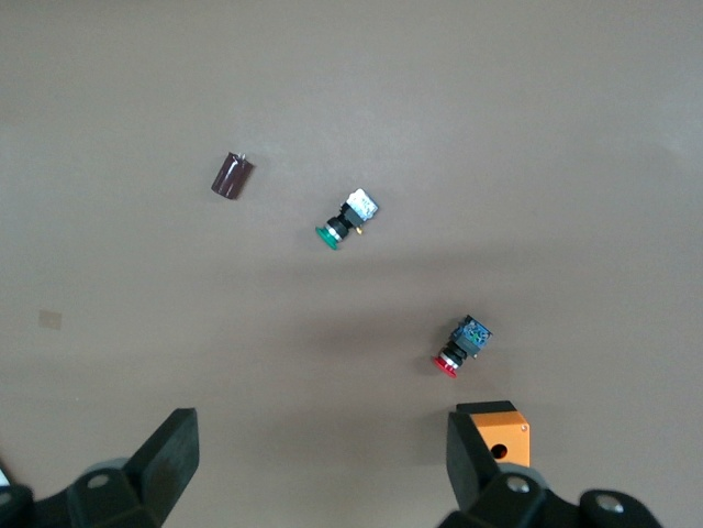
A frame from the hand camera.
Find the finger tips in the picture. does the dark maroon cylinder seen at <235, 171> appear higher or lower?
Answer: The dark maroon cylinder seen at <235, 171> is higher in the picture.
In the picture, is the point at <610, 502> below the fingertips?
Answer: Yes.
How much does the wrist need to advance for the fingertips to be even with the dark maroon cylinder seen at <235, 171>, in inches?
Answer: About 14.4 in, forward only.
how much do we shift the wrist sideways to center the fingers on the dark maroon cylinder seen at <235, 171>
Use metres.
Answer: Around 0.129 m left.
